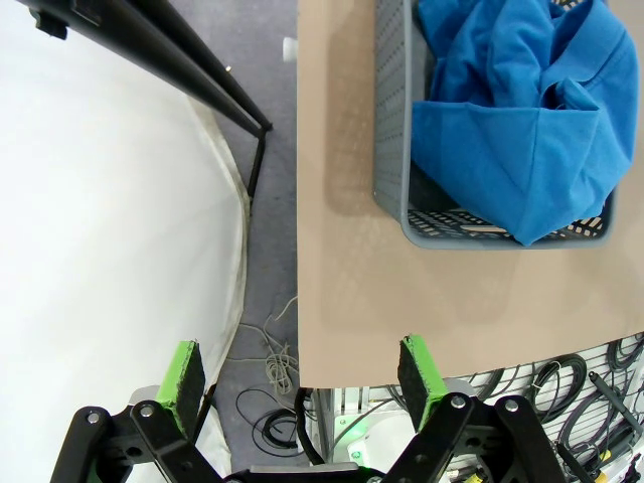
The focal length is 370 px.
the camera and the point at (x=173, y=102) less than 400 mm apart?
No.
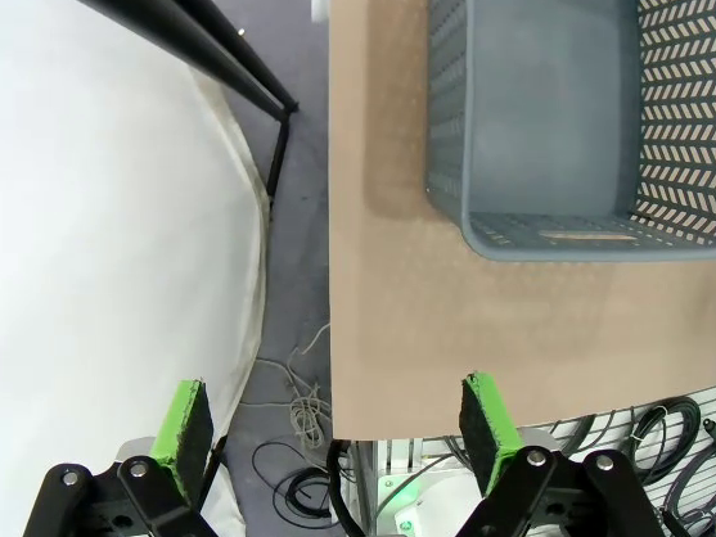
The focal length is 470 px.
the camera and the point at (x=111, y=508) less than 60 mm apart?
No.
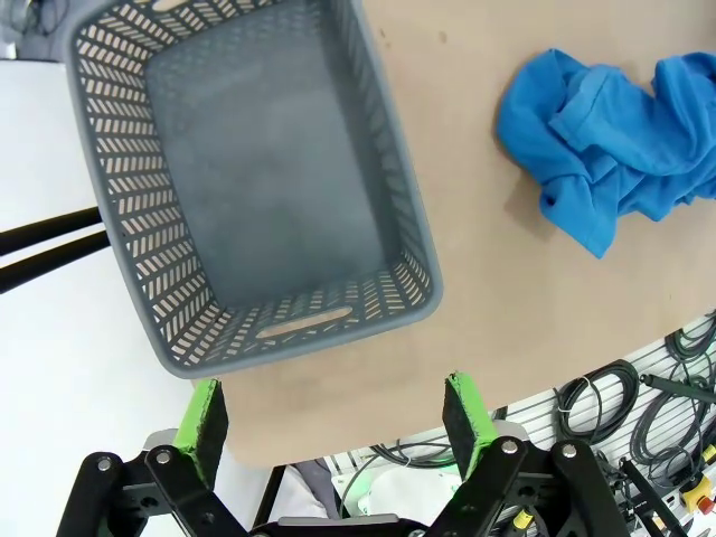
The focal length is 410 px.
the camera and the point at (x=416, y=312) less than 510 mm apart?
Yes.
